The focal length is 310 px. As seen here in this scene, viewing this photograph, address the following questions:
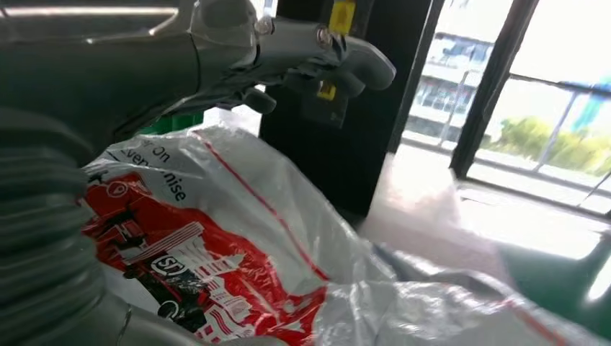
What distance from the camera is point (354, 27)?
0.22 meters

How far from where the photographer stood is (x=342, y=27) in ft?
0.73
